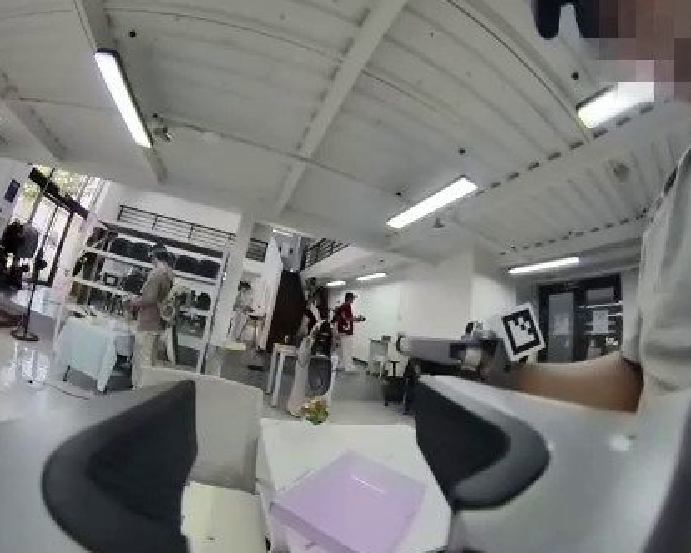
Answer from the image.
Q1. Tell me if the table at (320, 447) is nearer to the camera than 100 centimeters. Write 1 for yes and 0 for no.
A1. 1

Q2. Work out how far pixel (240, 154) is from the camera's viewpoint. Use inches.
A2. roughly 101.2 inches

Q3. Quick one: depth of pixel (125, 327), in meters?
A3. roughly 1.987 meters

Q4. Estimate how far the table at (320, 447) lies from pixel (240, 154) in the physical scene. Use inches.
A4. roughly 116.1 inches

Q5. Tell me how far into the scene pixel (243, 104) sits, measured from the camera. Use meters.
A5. roughly 1.830 meters

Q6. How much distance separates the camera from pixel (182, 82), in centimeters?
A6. roughly 152.4 centimeters

